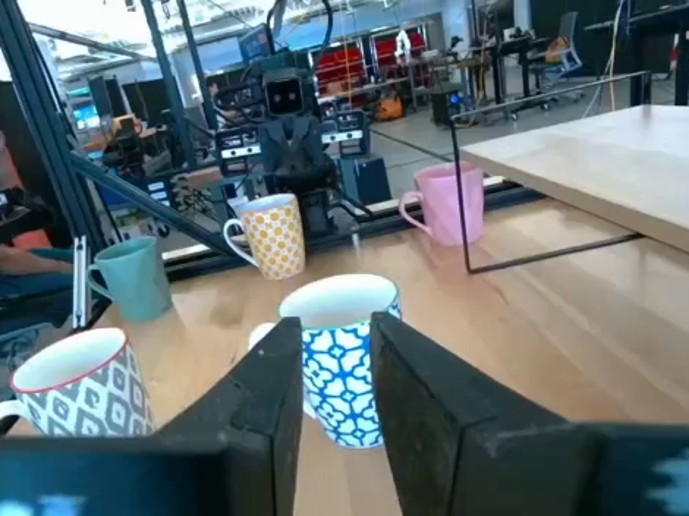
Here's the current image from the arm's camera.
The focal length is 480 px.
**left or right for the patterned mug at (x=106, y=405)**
Left.

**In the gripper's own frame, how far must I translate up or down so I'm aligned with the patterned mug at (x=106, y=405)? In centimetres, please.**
Down by 15.1 cm.

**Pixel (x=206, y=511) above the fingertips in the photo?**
No.

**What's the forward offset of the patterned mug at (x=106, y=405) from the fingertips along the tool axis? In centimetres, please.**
17.8 cm.

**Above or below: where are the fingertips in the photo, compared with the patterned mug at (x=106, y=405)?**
Above.

